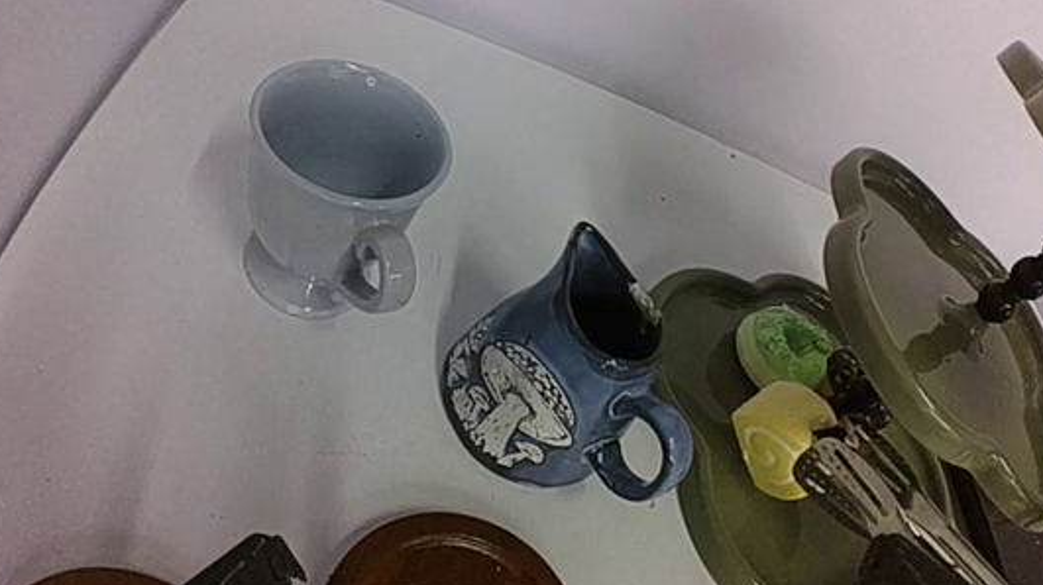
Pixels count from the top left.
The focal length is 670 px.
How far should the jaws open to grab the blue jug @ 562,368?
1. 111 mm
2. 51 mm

1

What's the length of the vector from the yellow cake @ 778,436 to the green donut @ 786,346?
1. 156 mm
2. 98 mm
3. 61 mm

2

